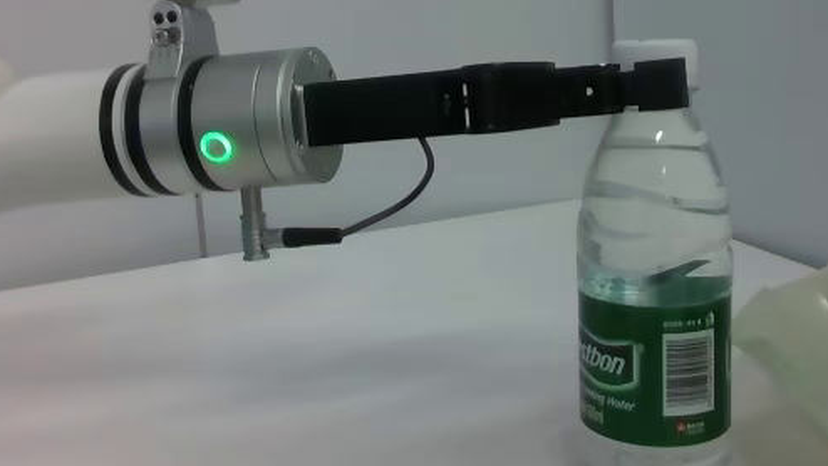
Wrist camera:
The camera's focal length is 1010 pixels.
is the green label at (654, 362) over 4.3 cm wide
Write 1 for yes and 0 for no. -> 1
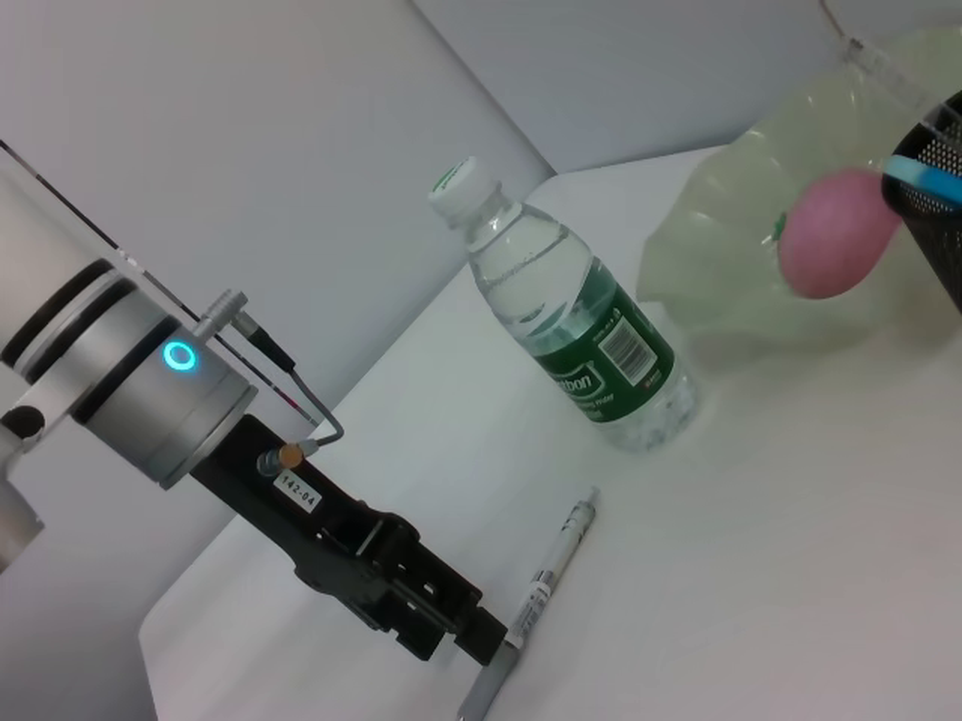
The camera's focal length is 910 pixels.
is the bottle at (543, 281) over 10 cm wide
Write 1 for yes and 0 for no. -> 0
